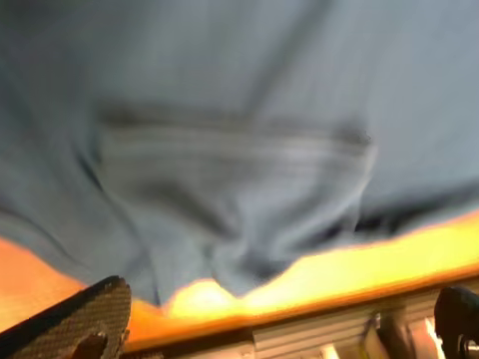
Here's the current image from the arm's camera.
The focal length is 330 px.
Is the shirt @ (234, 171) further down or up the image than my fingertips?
up
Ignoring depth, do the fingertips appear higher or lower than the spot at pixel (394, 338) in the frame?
higher
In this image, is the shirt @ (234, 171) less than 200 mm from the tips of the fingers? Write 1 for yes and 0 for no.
1
